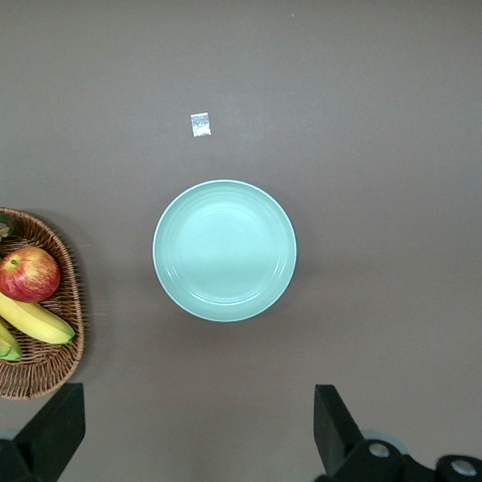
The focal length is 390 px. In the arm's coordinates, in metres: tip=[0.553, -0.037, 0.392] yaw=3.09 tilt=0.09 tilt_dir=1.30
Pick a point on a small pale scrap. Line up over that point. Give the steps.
Small pale scrap: at (200, 125)
Where the gripper would land: (223, 240)
Offset right in the image ≈ -0.029 m
Offset up in the image ≈ 0.160 m
Image right, in the arm's axes = (cos(yaw), sin(yaw)) = (cos(3.09), sin(3.09)) = (-0.999, 0.052)
Image up, in the arm's axes = (-sin(yaw), cos(yaw)) = (-0.052, -0.999)
Move = offset right × image right + offset up × image up = -0.029 × (-0.999, 0.052) + 0.160 × (-0.052, -0.999) = (0.021, -0.161) m
Target = tip + move = (0.553, -0.037) + (0.021, -0.161) = (0.574, -0.198) m
Distance to move = √(0.021² + (-0.161)²) = 0.162 m
Already lined up (within 0.02 m)? 0.162 ≥ 0.02, so no
